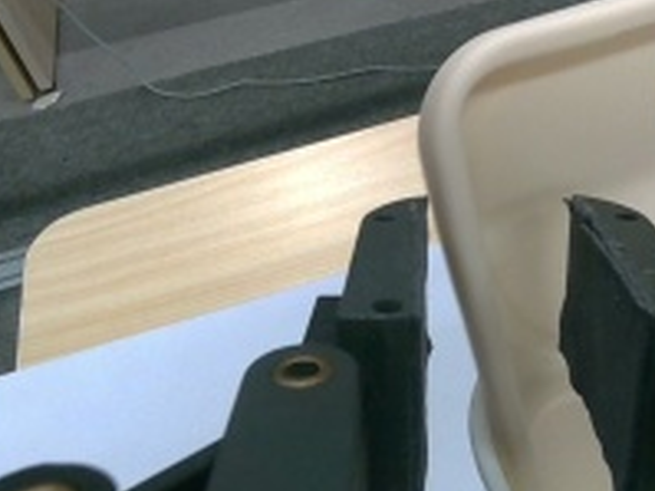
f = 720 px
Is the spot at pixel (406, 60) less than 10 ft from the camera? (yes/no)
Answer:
yes
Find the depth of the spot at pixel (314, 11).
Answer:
5.4 ft
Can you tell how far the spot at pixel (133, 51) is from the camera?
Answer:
5.4 ft
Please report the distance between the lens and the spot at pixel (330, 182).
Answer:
1.1 ft
